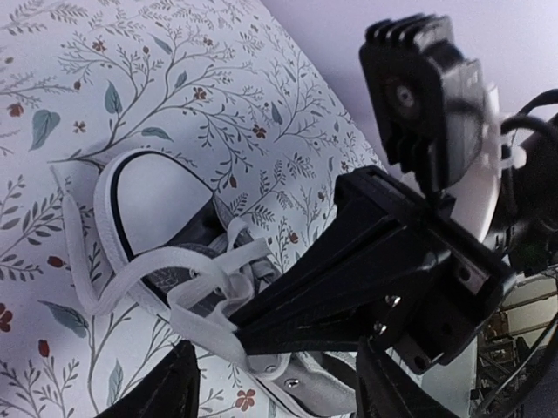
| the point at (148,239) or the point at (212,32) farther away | The point at (212,32) |
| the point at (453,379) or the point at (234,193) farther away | The point at (453,379) |
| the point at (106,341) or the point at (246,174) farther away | The point at (246,174) |
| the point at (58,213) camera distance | 5.7 inches |
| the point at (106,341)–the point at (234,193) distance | 6.1 inches |
